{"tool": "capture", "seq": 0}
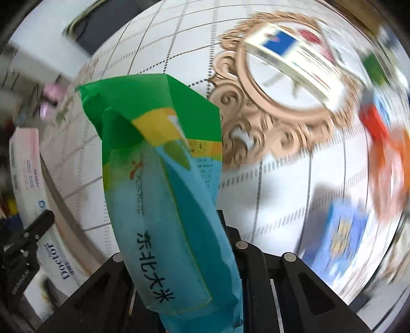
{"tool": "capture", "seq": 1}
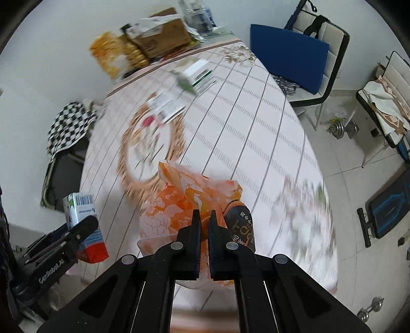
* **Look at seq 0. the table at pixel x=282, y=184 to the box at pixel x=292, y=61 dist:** 14 cm
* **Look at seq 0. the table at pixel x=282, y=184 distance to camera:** 13 cm
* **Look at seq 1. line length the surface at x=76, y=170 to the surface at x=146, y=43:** 93 cm
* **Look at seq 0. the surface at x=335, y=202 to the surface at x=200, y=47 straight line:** 23 cm
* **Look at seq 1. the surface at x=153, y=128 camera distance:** 41 cm
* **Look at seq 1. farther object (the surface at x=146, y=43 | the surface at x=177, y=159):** the surface at x=146, y=43
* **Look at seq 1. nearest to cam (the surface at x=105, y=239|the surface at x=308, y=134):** the surface at x=105, y=239
